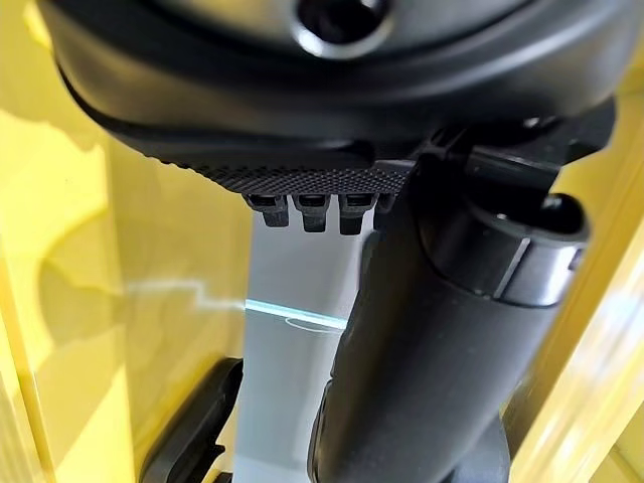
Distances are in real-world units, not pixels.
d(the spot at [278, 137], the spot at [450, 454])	7.9 cm
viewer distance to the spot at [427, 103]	4.8 cm
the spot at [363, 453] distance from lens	7.8 cm
